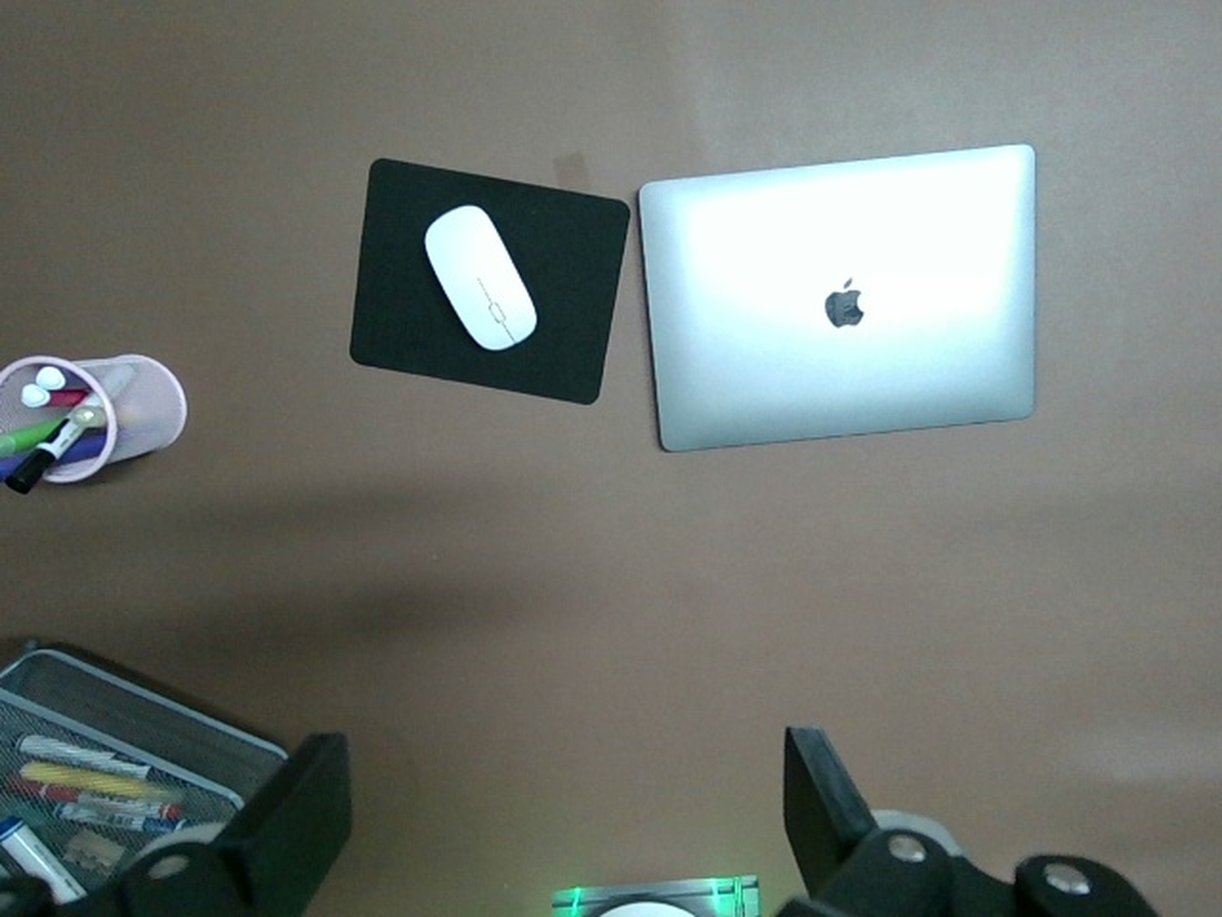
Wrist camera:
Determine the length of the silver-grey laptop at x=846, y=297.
30.3 centimetres
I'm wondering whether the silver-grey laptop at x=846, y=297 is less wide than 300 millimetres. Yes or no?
Yes
